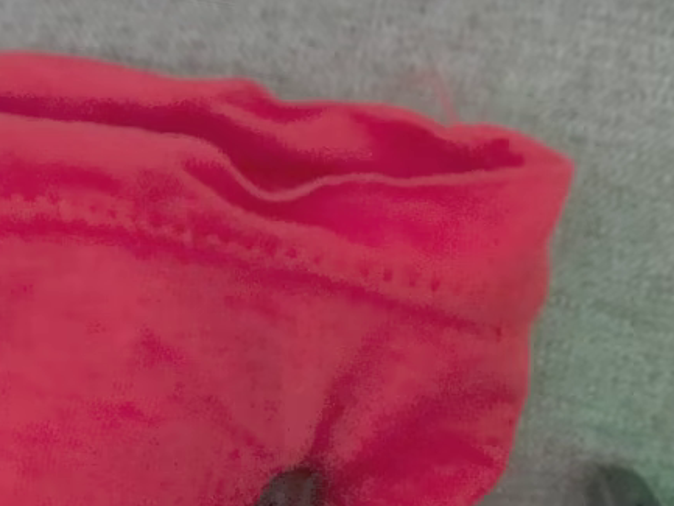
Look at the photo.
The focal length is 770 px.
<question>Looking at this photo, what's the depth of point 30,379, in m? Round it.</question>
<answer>Depth: 0.13 metres.</answer>
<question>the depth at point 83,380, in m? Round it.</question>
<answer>Approximately 0.13 metres.</answer>
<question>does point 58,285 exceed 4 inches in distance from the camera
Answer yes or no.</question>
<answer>Yes.</answer>
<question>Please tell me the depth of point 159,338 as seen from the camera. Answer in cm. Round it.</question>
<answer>Close to 12 centimetres.</answer>
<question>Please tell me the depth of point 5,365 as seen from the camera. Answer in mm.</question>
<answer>About 135 millimetres.</answer>
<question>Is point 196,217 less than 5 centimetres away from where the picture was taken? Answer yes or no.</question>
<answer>No.</answer>
